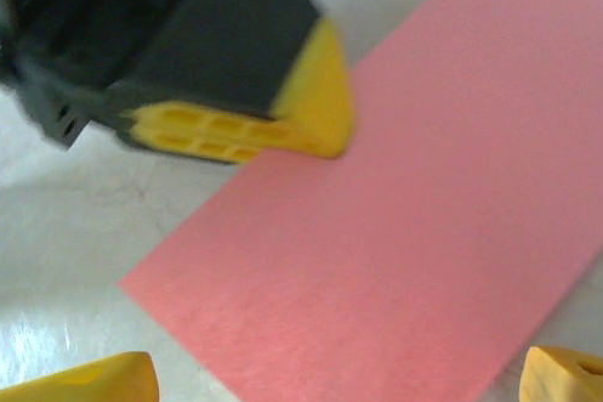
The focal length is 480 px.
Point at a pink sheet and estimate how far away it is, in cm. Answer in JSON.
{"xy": [356, 292], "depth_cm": 14.7}
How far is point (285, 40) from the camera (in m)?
0.123
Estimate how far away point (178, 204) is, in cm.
22.6
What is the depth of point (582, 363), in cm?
8.2
